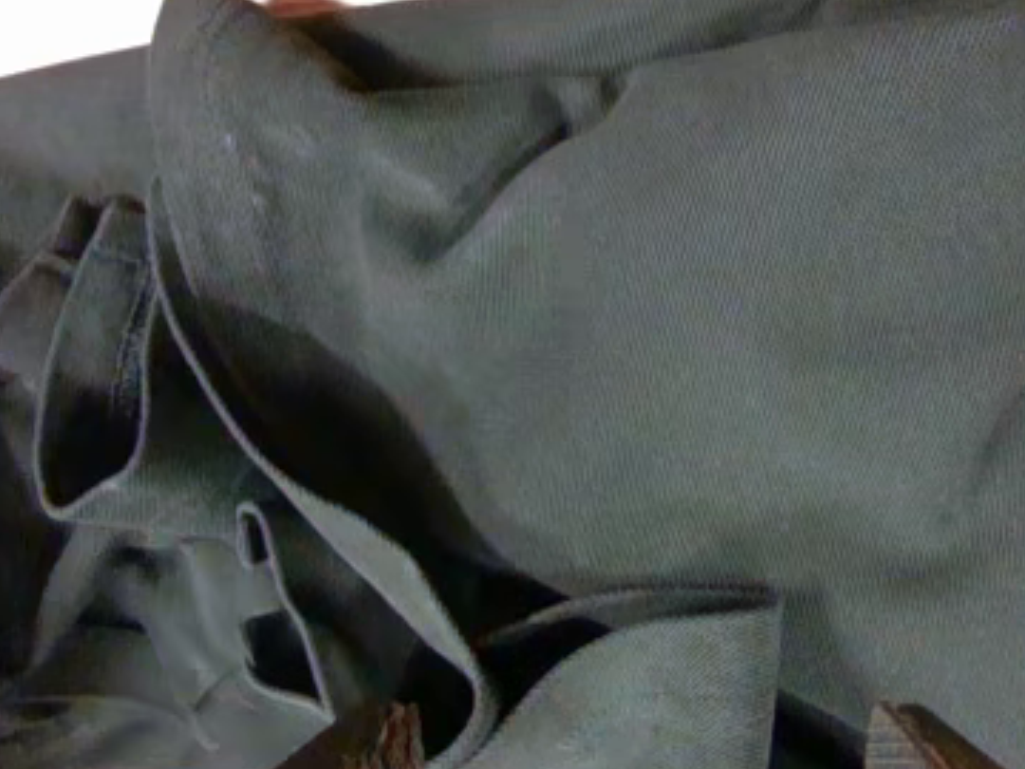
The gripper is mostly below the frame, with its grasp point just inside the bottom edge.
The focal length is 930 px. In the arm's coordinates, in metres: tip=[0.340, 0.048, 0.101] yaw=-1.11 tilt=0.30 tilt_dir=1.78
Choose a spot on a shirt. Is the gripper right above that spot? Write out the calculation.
Shirt: pixel (681, 323)
Spot straight below the gripper: (776, 443)
Offset right in the image ≈ -0.019 m
Offset up in the image ≈ 0.021 m
Image right, in the arm's axes = (cos(yaw), sin(yaw)) = (cos(-1.11), sin(-1.11)) = (0.445, -0.896)
Image up, in the arm's axes = (-sin(yaw), cos(yaw)) = (0.896, 0.445)
Move = offset right × image right + offset up × image up = -0.019 × (0.445, -0.896) + 0.021 × (0.896, 0.445) = (0.010, 0.026) m
Target = tip + move = (0.340, 0.048) + (0.010, 0.026) = (0.350, 0.074) m
Length of the move = √(0.010² + 0.026²) = 0.028 m
Lined up (within 0.02 m)? 0.028 ≥ 0.02, so no
